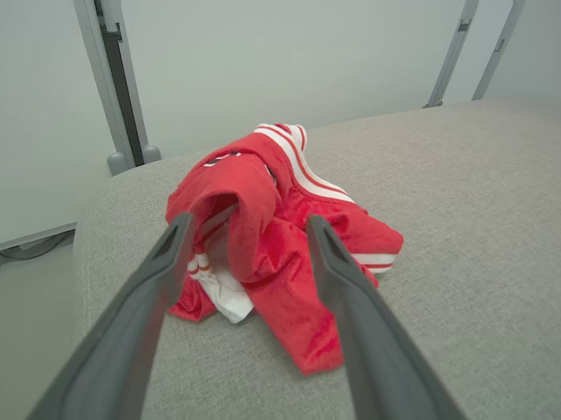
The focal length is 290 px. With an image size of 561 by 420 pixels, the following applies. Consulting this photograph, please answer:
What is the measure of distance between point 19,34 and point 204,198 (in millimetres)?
567

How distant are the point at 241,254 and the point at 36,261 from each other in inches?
30.57

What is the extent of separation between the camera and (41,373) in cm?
47.2

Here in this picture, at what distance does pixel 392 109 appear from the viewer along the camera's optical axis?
1.083m

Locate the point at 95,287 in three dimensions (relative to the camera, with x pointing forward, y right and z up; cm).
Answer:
(24.4, -16.9, -7.1)

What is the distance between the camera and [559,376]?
0.203 meters

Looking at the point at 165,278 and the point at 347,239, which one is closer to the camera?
the point at 165,278

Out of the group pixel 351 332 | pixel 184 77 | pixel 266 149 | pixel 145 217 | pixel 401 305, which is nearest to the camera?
pixel 351 332

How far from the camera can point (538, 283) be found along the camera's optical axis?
262 mm

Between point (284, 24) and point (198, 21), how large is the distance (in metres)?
0.213

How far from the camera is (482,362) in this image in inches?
8.05

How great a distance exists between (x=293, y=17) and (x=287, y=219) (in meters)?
0.653

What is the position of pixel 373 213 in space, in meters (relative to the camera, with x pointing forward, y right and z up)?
(0.310, 0.097, -0.004)

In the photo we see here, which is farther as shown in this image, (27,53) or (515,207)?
(27,53)

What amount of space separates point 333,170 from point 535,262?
22.1 cm

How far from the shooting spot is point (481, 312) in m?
0.233

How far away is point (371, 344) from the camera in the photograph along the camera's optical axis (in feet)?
0.208

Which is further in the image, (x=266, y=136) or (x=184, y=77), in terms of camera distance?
(x=184, y=77)

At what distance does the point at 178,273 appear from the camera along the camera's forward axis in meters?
0.083

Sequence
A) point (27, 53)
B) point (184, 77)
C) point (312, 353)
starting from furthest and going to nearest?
point (184, 77) → point (27, 53) → point (312, 353)

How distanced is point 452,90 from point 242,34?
2.944 feet

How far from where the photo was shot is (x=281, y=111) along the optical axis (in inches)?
32.15

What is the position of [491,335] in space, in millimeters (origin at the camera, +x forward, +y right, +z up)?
(220, 156, -93)
